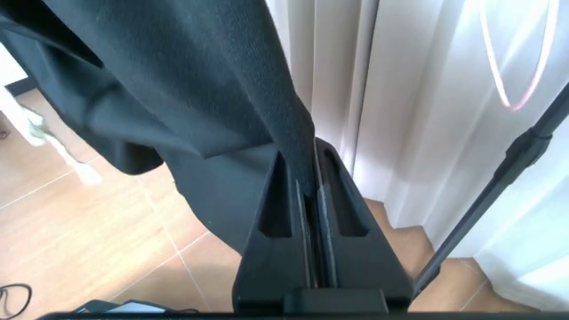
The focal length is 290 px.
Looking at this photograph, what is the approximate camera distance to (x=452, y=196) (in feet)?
2.965

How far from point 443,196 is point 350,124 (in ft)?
1.305

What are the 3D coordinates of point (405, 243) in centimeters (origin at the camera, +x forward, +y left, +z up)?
(113.4, -49.3, -32.9)

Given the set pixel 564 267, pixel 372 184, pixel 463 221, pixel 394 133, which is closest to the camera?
pixel 463 221

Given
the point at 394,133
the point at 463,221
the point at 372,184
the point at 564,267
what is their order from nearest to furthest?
1. the point at 463,221
2. the point at 564,267
3. the point at 394,133
4. the point at 372,184

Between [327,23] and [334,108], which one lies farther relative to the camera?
[334,108]

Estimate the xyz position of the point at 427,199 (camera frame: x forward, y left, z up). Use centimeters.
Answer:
(101.8, -52.0, -13.8)

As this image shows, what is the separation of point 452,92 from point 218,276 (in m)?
1.010

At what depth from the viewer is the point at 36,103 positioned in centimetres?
183.7

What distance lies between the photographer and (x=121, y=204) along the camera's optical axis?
1324 mm

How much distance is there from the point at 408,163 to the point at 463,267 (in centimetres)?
47.4

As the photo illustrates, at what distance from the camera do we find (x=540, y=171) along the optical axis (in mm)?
639

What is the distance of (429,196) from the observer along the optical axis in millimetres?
1002

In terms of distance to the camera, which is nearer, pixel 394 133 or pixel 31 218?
pixel 394 133

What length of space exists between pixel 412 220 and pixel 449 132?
474 millimetres

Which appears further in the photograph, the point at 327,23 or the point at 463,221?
the point at 327,23

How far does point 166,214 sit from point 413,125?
1.081 metres

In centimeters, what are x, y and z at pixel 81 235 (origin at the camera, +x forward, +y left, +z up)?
(122.6, 87.5, -32.2)

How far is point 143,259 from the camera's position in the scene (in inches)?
45.66

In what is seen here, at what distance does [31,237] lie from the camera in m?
1.234

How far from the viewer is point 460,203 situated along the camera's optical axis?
0.859 meters

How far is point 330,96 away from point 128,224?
40.54 inches

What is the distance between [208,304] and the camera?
3.450 ft
